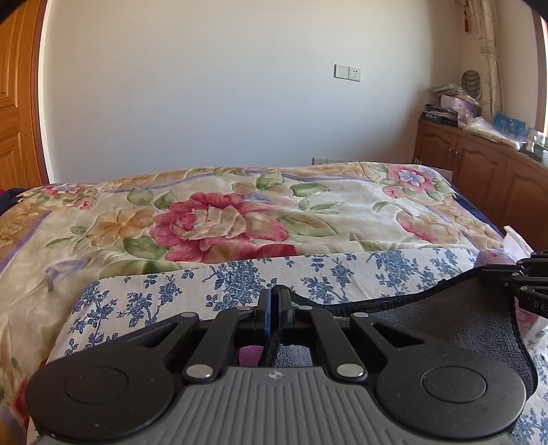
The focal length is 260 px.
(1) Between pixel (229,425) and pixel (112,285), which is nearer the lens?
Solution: pixel (229,425)
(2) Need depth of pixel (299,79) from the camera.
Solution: around 121.1 cm
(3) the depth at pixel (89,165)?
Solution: around 121.4 cm
